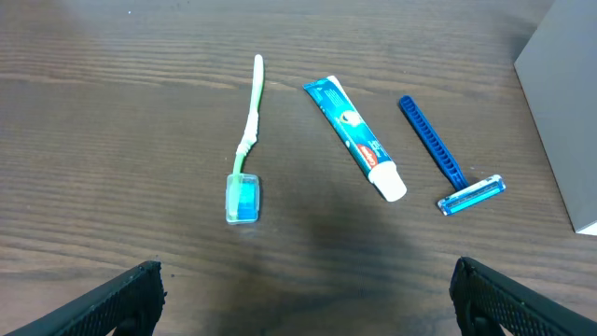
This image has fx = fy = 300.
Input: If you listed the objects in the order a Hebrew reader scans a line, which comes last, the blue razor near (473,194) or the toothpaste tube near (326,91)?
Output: the toothpaste tube
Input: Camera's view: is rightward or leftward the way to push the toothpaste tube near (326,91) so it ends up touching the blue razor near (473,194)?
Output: rightward
